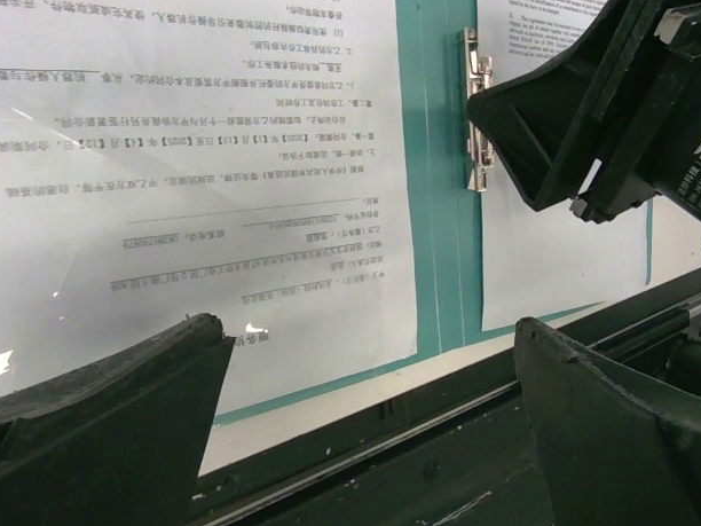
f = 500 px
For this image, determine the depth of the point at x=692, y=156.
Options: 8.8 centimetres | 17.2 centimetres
17.2 centimetres

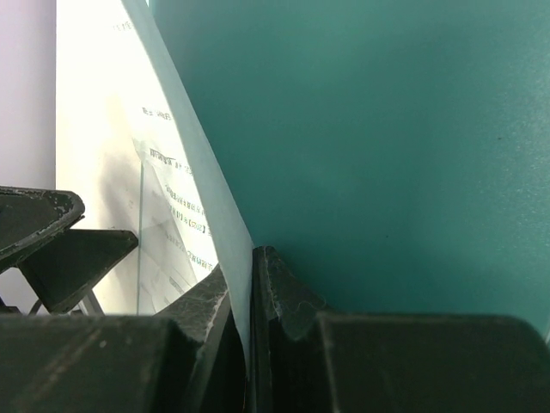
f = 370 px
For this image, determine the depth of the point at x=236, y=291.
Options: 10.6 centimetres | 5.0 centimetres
10.6 centimetres

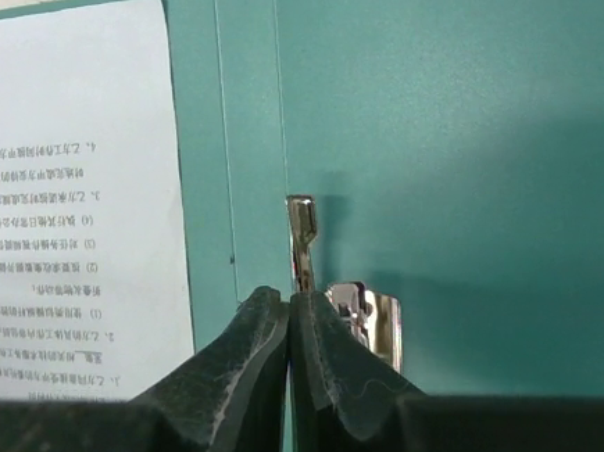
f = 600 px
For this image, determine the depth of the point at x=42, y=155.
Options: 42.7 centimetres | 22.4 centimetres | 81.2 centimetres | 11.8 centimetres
22.4 centimetres

